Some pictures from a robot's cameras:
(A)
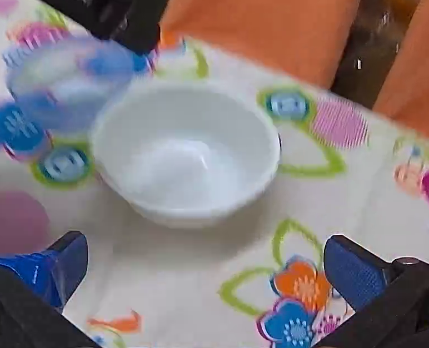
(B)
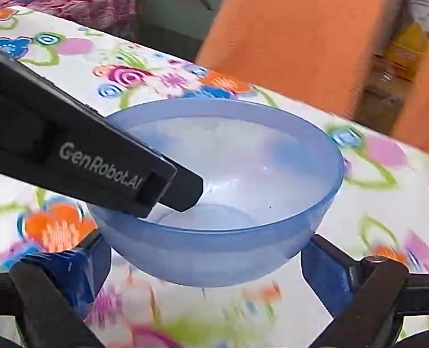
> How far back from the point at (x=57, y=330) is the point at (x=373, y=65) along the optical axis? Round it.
The point at (x=373, y=65) is 98 cm farther back.
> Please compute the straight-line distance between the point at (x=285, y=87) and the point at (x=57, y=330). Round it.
Close to 87 cm.
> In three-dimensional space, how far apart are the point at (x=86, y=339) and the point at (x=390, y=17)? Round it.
Looks like 115 cm.
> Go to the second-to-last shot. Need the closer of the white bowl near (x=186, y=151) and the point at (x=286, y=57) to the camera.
Closer: the white bowl near (x=186, y=151)
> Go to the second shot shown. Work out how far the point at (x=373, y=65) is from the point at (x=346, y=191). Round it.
~80 cm
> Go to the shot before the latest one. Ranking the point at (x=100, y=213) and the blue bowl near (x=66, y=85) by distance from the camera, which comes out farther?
The blue bowl near (x=66, y=85) is further.
